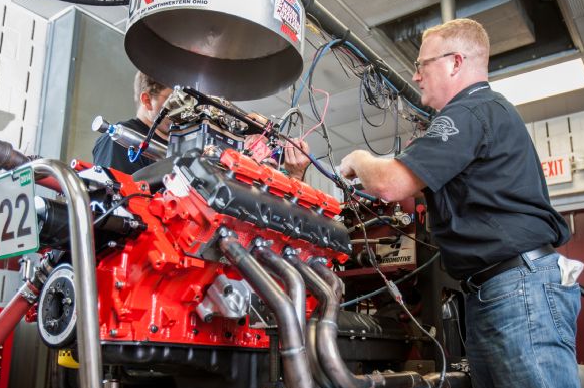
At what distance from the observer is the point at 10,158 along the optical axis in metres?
1.34

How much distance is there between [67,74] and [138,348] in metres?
3.29

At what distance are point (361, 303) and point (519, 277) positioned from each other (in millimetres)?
1813

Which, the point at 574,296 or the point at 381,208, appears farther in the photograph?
the point at 381,208

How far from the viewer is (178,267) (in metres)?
1.42

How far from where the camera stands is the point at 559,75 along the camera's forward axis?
18.4 ft

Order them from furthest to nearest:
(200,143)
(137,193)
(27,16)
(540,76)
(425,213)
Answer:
(540,76) > (27,16) > (425,213) > (200,143) > (137,193)

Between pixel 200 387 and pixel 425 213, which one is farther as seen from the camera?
pixel 425 213

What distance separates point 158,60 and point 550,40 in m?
4.58

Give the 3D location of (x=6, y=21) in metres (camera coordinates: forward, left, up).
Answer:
(4.19, 2.31, 1.39)

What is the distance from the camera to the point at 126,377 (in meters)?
1.75

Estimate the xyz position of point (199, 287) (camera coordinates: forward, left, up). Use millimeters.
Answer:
(1509, 269, -271)

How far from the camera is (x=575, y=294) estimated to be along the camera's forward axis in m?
1.73

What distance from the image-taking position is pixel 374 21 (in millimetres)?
4805

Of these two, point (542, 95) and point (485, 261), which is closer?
point (485, 261)

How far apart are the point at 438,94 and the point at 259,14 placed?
85cm

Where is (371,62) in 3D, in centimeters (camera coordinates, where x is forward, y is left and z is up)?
(394, -60, 98)

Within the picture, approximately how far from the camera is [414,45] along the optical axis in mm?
5132

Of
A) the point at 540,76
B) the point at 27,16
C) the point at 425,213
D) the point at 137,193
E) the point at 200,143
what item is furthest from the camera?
the point at 540,76

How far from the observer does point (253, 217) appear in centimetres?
155

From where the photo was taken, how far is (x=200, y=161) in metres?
1.48

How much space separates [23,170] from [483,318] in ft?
4.76

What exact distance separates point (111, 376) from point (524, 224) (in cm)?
138
